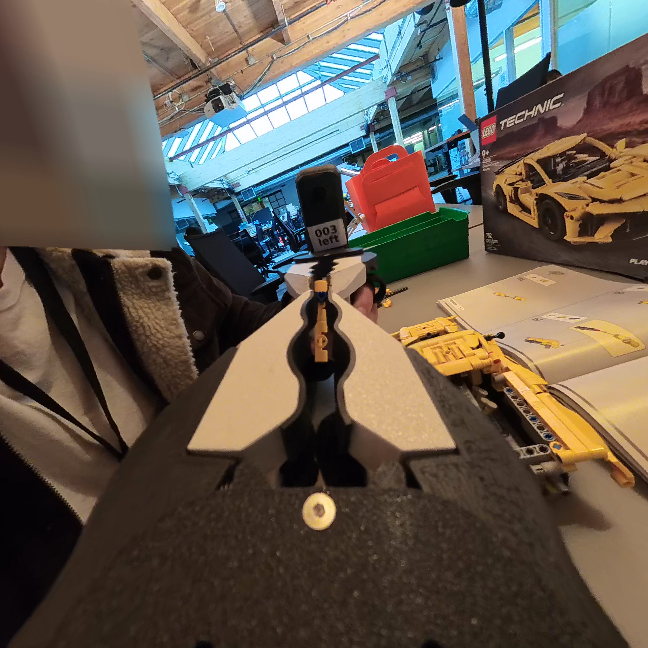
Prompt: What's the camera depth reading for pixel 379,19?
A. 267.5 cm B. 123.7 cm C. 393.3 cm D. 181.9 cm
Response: C

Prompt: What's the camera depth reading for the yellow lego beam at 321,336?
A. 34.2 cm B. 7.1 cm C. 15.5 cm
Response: C

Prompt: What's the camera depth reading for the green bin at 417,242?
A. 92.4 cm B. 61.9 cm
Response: B

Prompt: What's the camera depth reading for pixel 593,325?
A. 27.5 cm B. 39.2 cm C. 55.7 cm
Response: A

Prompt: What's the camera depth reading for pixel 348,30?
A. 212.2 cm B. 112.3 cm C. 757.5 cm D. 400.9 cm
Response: D

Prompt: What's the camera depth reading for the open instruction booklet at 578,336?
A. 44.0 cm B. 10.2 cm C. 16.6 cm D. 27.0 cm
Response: D

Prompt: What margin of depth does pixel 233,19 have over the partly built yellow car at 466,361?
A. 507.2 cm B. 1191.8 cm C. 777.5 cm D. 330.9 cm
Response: D

